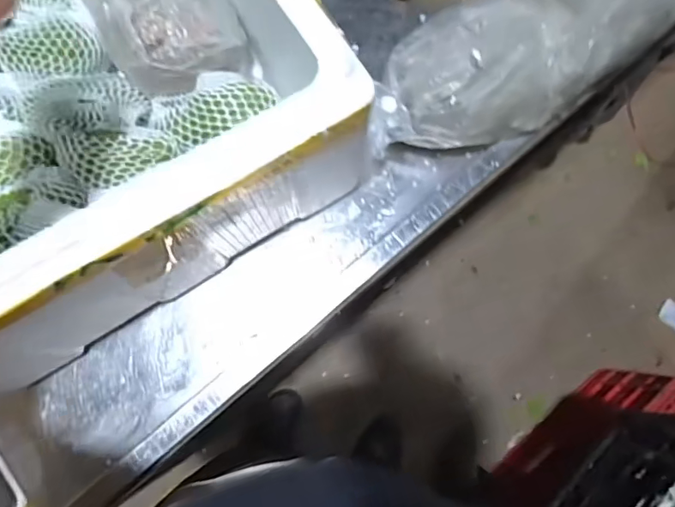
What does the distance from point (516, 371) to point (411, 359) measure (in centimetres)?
25.6

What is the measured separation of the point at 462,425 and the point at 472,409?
0.044 m

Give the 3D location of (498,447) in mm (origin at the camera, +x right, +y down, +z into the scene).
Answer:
(380, 449, 1210)

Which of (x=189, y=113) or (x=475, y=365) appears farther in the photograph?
(x=475, y=365)

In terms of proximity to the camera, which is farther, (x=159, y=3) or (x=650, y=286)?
(x=650, y=286)

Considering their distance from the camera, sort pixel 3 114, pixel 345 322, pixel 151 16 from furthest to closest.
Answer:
pixel 345 322 > pixel 3 114 > pixel 151 16

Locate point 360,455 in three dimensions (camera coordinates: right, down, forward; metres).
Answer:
(0.054, 0.446, 1.163)

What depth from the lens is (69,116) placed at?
0.449 m

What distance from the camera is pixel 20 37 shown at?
0.478m

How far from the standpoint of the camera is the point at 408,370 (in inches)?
48.48

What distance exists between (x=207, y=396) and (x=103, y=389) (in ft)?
0.327

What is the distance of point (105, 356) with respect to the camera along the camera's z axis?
0.483 m

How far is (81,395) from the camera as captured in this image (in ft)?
1.564

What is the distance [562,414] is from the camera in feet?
3.686

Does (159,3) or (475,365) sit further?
(475,365)

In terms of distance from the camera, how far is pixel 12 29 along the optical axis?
1.572 feet

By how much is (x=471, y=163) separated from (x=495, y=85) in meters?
0.087

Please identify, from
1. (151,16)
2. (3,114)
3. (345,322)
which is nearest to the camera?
(151,16)

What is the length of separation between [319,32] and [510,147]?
0.839 ft

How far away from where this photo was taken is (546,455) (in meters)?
1.147

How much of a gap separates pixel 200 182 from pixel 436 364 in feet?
3.384

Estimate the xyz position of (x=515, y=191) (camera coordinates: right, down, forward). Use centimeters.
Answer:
(42.8, -15.0, 118.0)

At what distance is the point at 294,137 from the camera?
318mm
